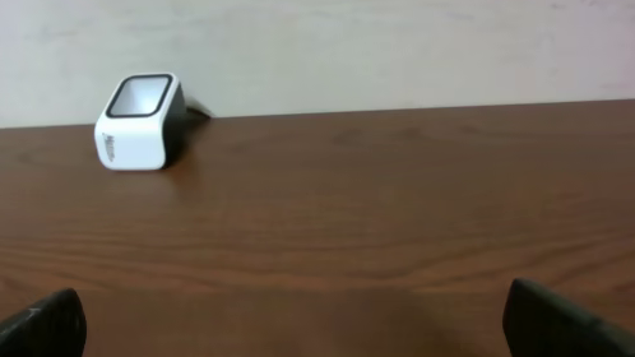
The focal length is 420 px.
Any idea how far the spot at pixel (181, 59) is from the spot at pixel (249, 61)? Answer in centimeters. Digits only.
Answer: 9.6
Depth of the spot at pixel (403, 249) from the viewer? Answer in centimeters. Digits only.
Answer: 35.2
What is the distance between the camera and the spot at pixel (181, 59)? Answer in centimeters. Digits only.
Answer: 56.7
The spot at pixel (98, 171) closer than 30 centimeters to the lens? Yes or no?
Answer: no
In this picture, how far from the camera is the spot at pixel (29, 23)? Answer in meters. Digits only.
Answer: 0.543
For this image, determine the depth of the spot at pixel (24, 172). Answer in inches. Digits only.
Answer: 19.7
